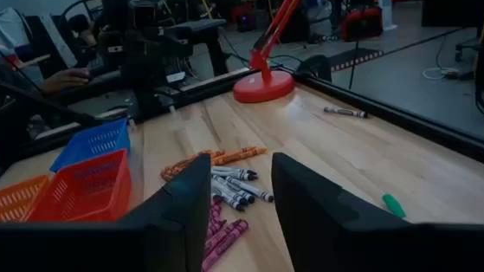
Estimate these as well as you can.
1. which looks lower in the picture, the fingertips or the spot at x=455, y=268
The spot at x=455, y=268 is lower in the picture.
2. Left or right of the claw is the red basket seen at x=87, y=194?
Pretty sure it's left.
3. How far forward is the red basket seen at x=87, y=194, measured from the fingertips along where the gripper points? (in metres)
0.280 m in the pointing direction.
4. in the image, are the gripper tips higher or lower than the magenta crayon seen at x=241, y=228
In the image, the gripper tips appear higher than the magenta crayon seen at x=241, y=228.
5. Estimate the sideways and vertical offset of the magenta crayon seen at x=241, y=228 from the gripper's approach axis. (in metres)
The gripper should go 0.015 m to the right and 0.164 m down.
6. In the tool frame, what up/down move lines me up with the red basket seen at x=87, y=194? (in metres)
The gripper's vertical error to the red basket seen at x=87, y=194, expressed in its own frame, is 0.217 m down.
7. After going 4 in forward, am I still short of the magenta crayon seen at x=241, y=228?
Yes.
